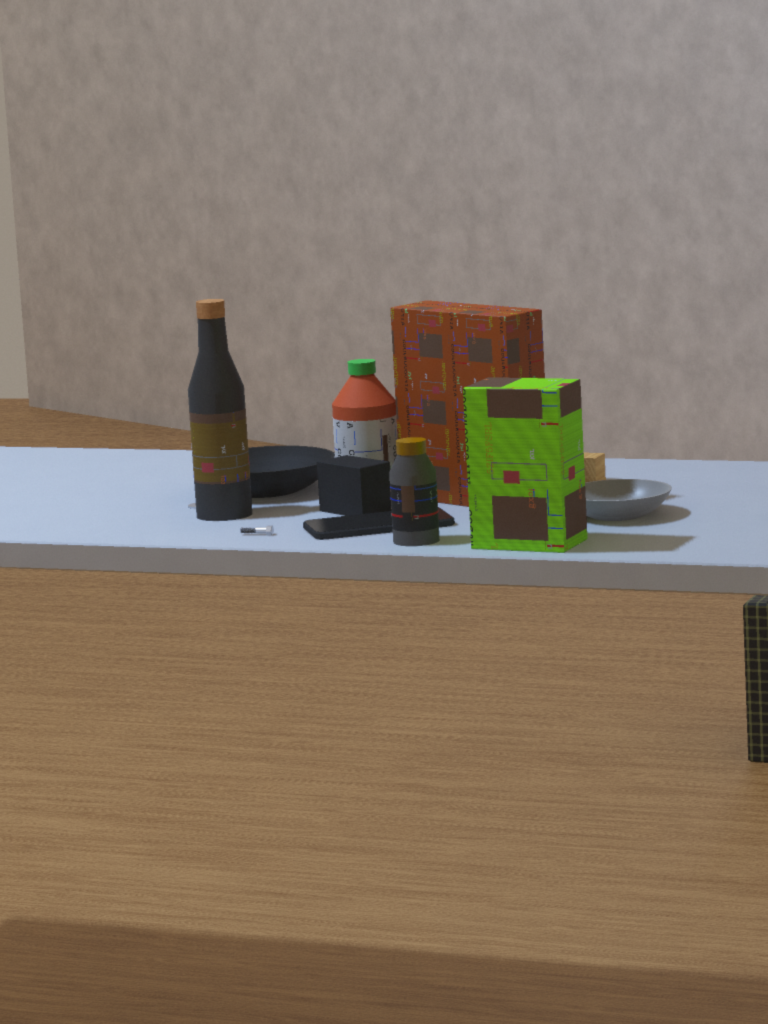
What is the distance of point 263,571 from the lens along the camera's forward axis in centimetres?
327.0

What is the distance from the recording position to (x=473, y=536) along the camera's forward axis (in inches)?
126.14

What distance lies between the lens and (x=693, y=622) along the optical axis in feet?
19.044

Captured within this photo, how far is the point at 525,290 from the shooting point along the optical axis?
278.39 inches

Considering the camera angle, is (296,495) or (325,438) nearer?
(296,495)

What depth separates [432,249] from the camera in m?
7.275

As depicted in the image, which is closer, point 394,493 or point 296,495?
point 394,493

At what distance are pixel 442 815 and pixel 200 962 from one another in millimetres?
671

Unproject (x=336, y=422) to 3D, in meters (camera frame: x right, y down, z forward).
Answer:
(-0.051, -0.096, 3.476)

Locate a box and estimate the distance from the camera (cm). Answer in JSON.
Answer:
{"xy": [525, 464], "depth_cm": 316.4}

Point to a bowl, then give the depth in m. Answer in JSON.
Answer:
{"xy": [624, 498], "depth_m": 3.362}

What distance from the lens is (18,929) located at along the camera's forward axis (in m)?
4.330

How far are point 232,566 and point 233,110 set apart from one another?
14.950ft

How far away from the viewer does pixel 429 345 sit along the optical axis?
341.1 centimetres

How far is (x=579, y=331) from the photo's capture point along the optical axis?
696.7 cm

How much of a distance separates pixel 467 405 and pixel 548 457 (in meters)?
0.097

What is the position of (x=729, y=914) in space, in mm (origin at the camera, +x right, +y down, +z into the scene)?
(453, 527, 4226)

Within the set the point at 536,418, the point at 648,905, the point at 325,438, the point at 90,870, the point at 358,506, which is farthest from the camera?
the point at 325,438

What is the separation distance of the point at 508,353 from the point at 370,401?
0.194m
